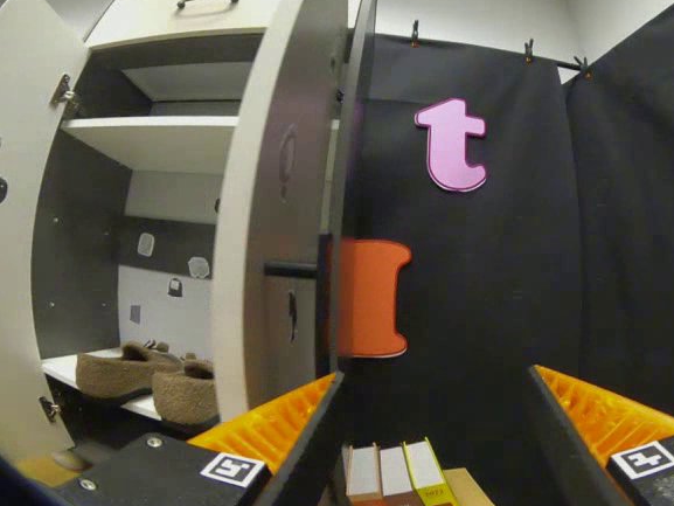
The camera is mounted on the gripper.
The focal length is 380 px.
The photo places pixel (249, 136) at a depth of 6.7 inches.
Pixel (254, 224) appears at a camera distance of 7.0 inches.
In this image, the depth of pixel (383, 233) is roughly 32.6 inches.
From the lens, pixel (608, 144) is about 28.3 inches away.
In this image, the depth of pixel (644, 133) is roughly 23.8 inches.
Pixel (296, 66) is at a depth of 8.1 inches.
